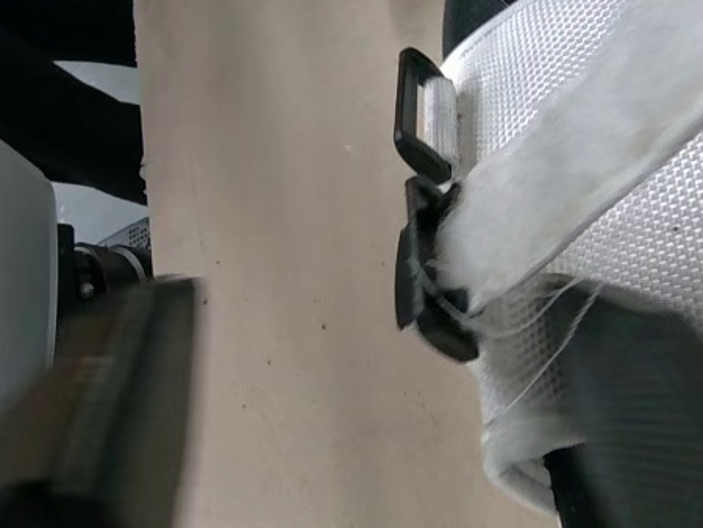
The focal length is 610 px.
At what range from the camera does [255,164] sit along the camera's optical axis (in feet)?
0.79

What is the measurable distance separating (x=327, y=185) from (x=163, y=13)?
0.15 metres

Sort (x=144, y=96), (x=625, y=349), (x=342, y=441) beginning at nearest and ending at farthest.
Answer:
(x=625, y=349) → (x=342, y=441) → (x=144, y=96)

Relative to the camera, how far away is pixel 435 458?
179 millimetres

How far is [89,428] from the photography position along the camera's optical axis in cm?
6.2

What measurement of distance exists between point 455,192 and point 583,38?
1.34 inches

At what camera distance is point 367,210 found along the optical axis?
209 millimetres

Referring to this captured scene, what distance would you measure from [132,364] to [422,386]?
0.13m

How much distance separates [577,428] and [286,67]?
19.1 centimetres

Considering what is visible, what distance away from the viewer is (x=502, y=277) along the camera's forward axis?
0.309 feet

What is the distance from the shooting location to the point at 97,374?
66mm

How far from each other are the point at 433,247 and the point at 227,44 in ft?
0.65

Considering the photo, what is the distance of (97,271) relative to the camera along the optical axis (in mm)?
311

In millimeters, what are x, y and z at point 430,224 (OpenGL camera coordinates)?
(13, 7, -100)

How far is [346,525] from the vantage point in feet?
0.63

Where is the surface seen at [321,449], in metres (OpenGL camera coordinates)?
(-0.010, -0.061, -0.202)

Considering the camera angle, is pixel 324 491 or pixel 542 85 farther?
pixel 324 491

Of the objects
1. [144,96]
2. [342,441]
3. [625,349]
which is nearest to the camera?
[625,349]

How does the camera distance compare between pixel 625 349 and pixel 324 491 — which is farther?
pixel 324 491

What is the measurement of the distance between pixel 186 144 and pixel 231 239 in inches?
2.25

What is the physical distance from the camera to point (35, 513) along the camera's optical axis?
6.0 centimetres

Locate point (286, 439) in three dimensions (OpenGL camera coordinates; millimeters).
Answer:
(-23, -60, -211)
